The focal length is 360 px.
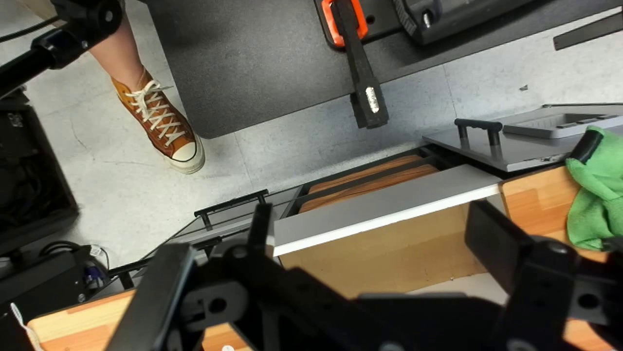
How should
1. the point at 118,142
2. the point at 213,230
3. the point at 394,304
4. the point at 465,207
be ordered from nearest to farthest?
the point at 394,304 → the point at 465,207 → the point at 213,230 → the point at 118,142

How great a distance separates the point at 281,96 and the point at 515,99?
0.805 metres

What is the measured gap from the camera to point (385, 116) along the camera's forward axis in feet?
0.844

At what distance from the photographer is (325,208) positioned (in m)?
0.614

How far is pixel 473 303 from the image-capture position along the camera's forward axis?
95mm

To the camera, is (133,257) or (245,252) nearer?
(245,252)

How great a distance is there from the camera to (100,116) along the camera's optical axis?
1.070m

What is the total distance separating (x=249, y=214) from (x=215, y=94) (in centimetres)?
54.8

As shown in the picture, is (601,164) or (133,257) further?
(133,257)

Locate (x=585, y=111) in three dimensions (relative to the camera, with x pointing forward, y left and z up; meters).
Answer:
(0.664, -0.509, 0.120)

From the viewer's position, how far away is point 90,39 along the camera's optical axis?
28.5 cm

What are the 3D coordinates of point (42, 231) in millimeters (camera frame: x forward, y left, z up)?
(1036, 778, -160)

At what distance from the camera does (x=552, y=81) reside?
876mm

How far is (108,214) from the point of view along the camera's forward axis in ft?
3.694

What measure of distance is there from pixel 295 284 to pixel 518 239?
0.085 m

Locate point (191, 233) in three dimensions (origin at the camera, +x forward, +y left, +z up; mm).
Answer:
(838, 280, -135)

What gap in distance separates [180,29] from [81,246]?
110.6cm

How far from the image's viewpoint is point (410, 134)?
0.941 m

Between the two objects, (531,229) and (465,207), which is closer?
(531,229)

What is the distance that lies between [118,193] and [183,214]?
0.223 metres

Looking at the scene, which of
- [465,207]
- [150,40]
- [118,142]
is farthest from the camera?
[118,142]

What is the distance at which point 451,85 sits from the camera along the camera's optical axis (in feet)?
2.977

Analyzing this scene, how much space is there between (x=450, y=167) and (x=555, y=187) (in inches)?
8.14
